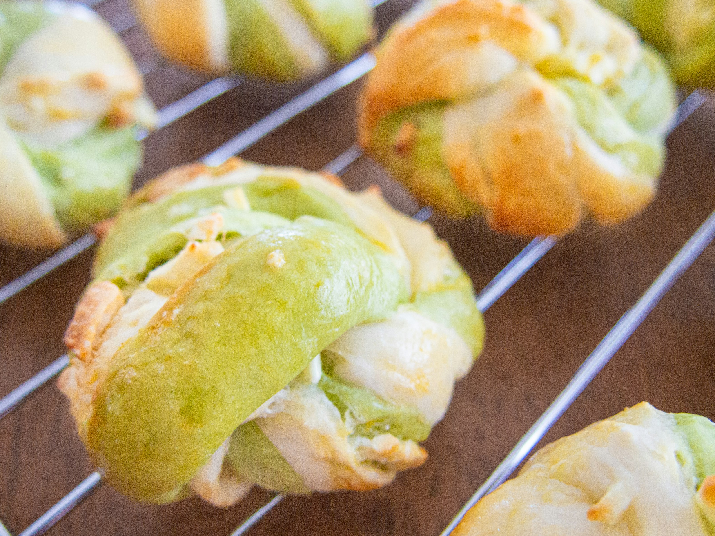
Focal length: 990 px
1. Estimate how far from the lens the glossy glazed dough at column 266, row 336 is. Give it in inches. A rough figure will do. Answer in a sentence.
Along the camera's viewing axis, the glossy glazed dough at column 266, row 336 is 7 inches out.
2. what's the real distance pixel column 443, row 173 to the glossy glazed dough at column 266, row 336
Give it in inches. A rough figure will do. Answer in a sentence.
A string stretched from pixel column 443, row 173 to the glossy glazed dough at column 266, row 336 would measure 3 inches.
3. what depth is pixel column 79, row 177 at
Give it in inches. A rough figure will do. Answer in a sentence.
The camera is separated from pixel column 79, row 177 by 9 inches.
